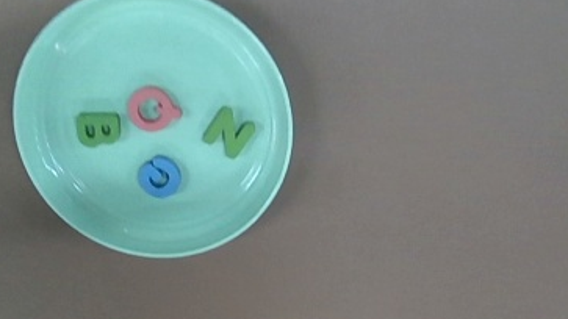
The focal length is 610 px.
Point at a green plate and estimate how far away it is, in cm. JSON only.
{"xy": [104, 152], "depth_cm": 46.1}
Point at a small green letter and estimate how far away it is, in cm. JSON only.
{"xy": [222, 125], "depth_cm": 45.2}
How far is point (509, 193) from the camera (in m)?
0.497
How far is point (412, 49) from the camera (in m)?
0.444
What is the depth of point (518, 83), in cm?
45.8
